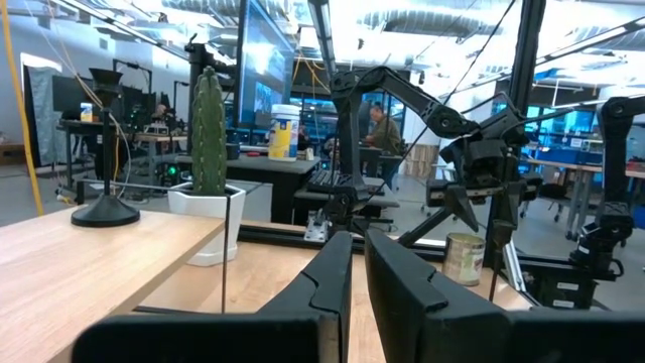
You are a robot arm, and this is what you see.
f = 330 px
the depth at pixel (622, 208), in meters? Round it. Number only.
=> 0.72
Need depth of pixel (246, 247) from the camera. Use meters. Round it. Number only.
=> 0.74
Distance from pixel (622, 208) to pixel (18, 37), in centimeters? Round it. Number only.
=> 576
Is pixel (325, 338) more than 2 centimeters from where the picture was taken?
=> yes
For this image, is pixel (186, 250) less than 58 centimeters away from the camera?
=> yes
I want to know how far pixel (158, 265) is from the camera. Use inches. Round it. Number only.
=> 11
